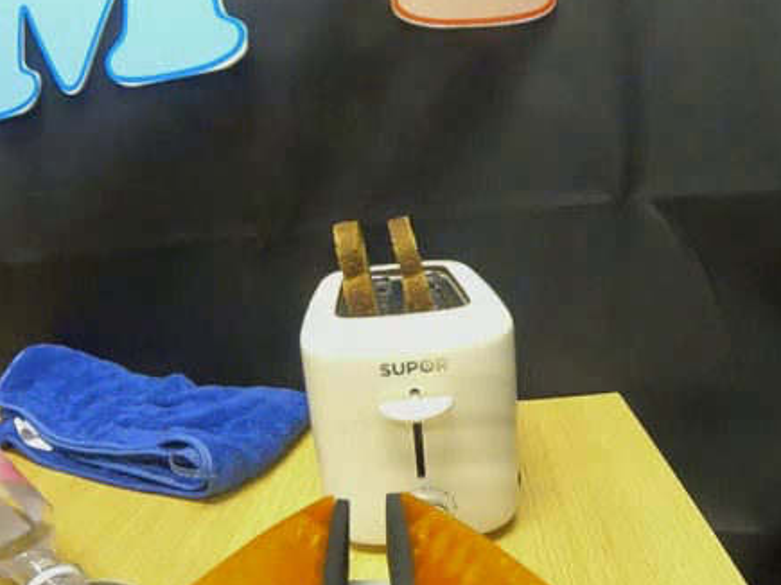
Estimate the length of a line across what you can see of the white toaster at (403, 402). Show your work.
True size ≈ 11.3 cm
Opposite edges: (310, 413), (513, 390)
Size in pixels = √((513 - 310)² + (413 - 390)²) = 204 px
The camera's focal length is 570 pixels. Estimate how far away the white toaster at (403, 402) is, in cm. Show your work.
Distance from the camera = focal length · true size / size in pixels = 570 · 11.3 / 204 = 31.6 cm
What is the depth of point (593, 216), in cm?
50.2
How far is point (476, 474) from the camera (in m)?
0.301
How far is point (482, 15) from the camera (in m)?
0.478
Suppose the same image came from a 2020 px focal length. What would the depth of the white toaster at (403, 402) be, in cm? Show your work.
Distance from the camera = focal length · true size / size in pixels = 2020 · 11.3 / 204 = 111.9 cm
